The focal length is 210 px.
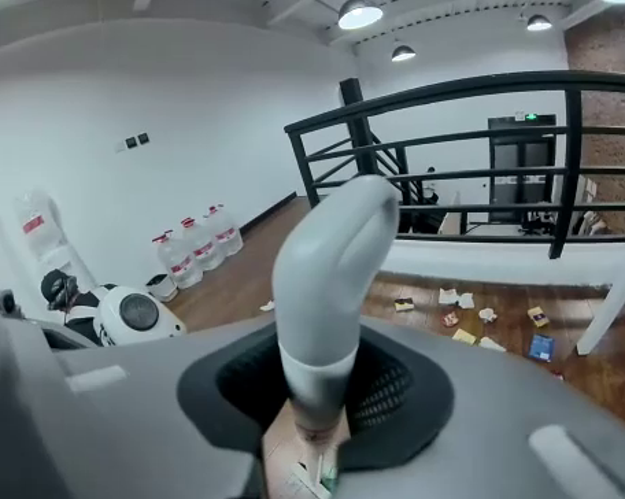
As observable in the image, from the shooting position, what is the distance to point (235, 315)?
135.5 centimetres

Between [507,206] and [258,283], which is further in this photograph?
[258,283]

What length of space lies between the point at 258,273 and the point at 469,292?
147.3cm

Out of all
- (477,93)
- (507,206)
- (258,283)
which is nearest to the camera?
(477,93)

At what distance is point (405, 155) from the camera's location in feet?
10.243

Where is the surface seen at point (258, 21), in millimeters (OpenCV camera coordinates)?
(-844, -3170, 1811)

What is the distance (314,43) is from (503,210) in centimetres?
438.8

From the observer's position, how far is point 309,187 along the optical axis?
1.313m

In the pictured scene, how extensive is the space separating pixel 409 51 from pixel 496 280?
4570 mm

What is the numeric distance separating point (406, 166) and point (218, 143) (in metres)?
2.994

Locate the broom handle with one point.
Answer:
(329, 254)

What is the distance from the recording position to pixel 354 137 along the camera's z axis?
5.669 feet

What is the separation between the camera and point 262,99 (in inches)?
90.93

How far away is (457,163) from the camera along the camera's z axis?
458.1 centimetres

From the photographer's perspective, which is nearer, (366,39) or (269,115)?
(269,115)

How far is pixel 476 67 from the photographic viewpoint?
9.426 feet

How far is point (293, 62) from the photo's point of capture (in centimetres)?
254.9

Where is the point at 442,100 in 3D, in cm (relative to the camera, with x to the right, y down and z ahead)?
(53.9, -59.3, 61.8)
